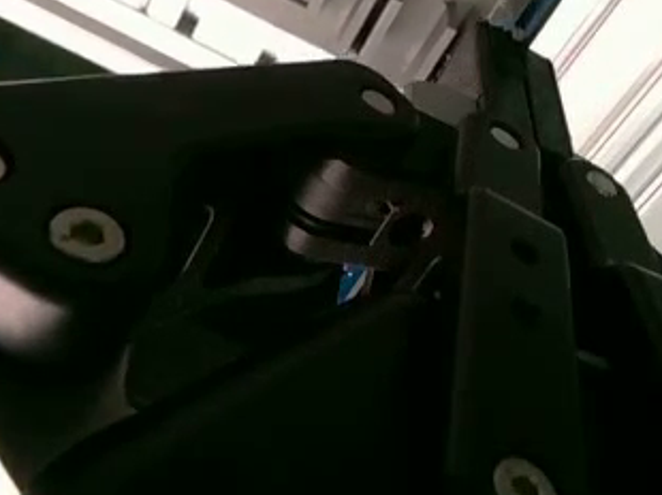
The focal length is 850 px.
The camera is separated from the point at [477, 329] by 8.2 centimeters.
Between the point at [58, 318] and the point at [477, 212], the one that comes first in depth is the point at [58, 318].
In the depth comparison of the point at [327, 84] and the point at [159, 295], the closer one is the point at [159, 295].
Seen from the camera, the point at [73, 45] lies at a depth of 40.4 centimeters.
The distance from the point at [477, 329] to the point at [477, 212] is 2.1 centimeters.
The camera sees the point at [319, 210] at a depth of 11.3 centimeters.
